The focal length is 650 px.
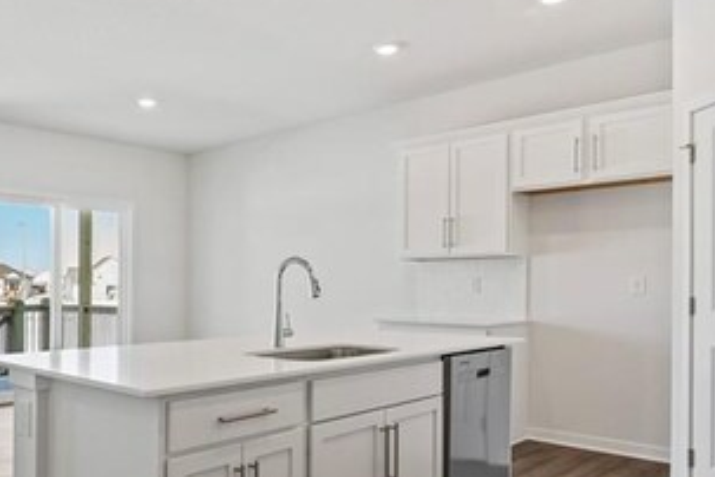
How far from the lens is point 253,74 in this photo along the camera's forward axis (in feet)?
16.2

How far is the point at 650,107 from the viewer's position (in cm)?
458

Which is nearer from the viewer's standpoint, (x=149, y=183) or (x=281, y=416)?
(x=281, y=416)

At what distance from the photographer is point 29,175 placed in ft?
19.6

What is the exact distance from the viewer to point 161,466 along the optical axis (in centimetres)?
169

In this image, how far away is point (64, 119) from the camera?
579 centimetres

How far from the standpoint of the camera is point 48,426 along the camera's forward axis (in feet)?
6.51

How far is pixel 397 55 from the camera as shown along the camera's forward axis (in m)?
4.74

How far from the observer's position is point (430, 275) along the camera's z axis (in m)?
5.66

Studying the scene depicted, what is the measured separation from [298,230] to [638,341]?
3.05 metres

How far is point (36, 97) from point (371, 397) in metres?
4.12

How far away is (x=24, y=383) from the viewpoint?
6.50ft

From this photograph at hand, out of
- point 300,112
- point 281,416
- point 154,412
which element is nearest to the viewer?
point 154,412

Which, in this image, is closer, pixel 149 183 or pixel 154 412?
pixel 154 412

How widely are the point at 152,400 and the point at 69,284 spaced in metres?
5.34

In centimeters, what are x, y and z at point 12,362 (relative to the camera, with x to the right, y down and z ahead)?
(-117, 42, 201)

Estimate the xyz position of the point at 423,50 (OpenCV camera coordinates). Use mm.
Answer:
(374, -1222, 4680)

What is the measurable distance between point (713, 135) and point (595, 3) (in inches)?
37.5

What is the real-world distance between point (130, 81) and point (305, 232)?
234 centimetres

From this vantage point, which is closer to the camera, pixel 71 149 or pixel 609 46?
pixel 609 46

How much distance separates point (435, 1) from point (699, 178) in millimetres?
1652

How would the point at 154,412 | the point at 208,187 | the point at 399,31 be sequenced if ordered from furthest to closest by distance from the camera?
1. the point at 208,187
2. the point at 399,31
3. the point at 154,412

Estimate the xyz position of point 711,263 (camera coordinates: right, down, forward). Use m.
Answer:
(1.72, 0.15, 3.83)
